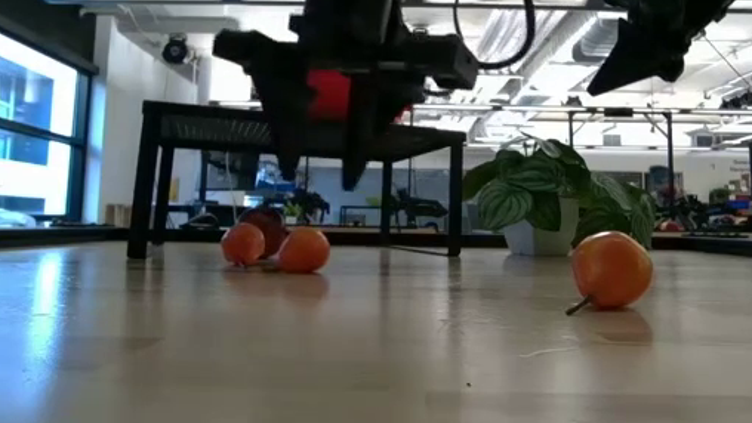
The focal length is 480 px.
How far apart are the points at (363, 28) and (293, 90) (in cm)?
6.8
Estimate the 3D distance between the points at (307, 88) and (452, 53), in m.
0.127
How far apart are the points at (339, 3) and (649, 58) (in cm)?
34.4
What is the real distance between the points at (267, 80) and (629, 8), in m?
0.429
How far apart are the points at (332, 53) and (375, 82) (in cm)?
5.8
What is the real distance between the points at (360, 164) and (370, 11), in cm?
9.7
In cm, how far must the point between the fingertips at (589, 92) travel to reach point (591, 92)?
0.5
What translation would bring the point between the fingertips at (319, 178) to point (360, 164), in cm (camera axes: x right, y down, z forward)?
2.9, -0.9, -1.4
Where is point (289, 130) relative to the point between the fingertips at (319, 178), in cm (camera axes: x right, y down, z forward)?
-2.1, -3.2, 0.5
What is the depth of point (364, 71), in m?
0.281
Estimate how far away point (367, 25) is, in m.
0.303
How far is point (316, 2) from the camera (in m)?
0.302
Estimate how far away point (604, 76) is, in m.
0.512
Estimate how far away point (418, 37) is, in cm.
26.7
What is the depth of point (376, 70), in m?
0.295
